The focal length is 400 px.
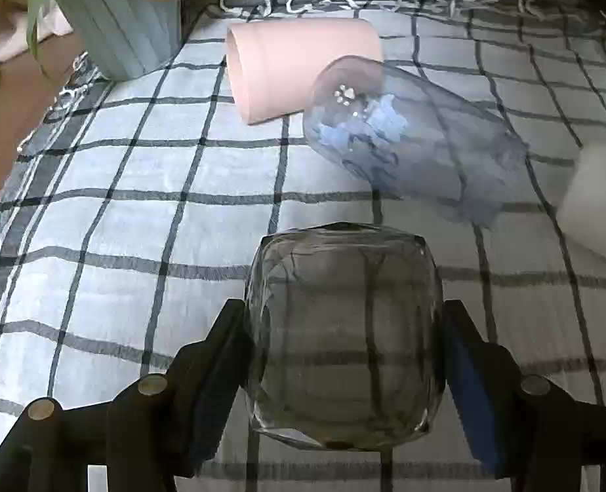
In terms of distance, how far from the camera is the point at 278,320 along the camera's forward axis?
0.337 feet

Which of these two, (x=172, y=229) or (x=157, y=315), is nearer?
(x=157, y=315)

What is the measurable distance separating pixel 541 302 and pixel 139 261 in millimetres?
233

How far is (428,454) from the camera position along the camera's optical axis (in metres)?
0.160

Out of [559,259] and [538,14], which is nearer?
[559,259]

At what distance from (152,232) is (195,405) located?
0.607ft

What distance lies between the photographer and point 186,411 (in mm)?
72

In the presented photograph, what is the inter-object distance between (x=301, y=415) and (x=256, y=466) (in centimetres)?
9.6

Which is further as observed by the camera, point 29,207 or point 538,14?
point 538,14

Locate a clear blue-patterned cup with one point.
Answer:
(406, 139)

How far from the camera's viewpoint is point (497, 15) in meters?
0.365

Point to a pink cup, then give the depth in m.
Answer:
(302,66), 0.249 m

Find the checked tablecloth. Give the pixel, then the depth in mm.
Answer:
[118,220], 247 mm

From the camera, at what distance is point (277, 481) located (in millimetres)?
161

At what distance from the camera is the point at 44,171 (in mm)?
282

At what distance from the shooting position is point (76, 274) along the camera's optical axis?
0.743 ft

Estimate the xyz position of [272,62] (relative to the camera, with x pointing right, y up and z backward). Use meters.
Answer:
(-0.022, 0.117, -0.240)

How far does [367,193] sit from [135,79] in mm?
262

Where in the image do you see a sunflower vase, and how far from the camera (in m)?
(121,13), 0.281 m

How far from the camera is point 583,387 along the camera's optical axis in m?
0.163

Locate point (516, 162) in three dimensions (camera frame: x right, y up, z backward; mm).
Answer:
(111, 42, -186)

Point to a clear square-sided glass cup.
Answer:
(343, 337)
